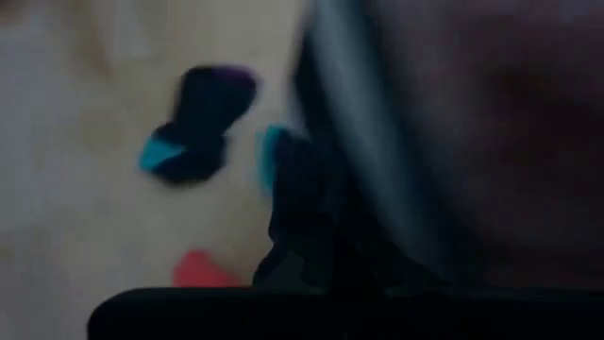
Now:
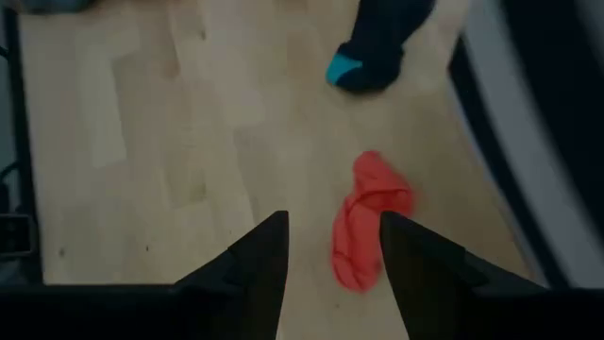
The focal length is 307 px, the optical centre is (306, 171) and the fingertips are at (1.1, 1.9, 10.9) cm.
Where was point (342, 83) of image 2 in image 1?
[160, 171]
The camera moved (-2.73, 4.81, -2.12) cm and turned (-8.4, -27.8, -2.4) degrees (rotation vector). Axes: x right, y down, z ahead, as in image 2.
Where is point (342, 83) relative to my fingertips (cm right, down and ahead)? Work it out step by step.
Same point in image 1: (160, 171)
Lens distortion: small
Corrected for the turn = (160, 171) rotated by (8.4, 27.8, 2.4) degrees = (319, 124)
Parallax in y = 124 − 83 = 41 px
Pixels from centre = 124 − 171 = -47 px
Depth = (focal length × move down − pixels from centre × move ahead) ÷ parallax = (307 × 4.81 − (-47) × (-2.12)) ÷ 41 = (1476.67 − 99.64) ÷ 41 = 1377.03 ÷ 41 = 33.6 cm
Right of the camera = (x − centre x) × depth ÷ focal length = (342 − 306) × 33.6 ÷ 307 = 3.9 cm
Down from the camera = (y − centre y) × depth ÷ focal length = (83 − 171) × 33.6 ÷ 307 = -9.6 cm
From the fingertips = (right, down, depth) − fingertips = (3.9, -9.6, 33.6) − (1.1, 1.9, 10.9) = (2.8, -11.5, 22.7) cm
Between the fingers? no
